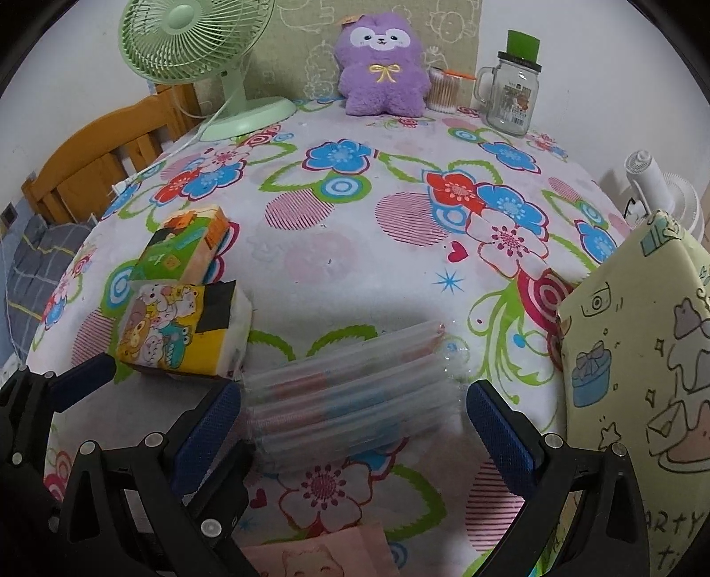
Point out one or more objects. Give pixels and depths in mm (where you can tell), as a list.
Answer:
- flowered tablecloth (355,249): 171 mm
- pale yellow cartoon bag (643,377)

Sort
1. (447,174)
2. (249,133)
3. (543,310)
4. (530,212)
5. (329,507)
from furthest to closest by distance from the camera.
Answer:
(249,133), (447,174), (530,212), (543,310), (329,507)

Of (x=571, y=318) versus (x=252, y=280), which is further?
(x=252, y=280)

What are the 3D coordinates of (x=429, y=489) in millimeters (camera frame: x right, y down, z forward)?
(33, 79, 94)

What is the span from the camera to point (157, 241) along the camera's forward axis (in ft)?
0.497

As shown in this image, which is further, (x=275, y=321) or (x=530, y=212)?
(x=530, y=212)

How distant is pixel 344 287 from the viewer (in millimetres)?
154

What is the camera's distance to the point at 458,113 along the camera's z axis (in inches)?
14.37

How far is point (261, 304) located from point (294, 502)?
10.5 centimetres

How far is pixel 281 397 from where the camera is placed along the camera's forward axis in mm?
117

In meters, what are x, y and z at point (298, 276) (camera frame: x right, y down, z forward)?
(-0.032, -0.016, 0.160)

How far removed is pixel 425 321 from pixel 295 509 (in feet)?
0.368

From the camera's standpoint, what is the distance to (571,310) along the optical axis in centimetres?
11.1

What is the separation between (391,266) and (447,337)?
0.179 ft

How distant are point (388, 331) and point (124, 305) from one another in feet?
0.625

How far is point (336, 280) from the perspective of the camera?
6.19 inches

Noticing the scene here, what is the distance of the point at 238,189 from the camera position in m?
0.222

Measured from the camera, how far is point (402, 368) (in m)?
0.127
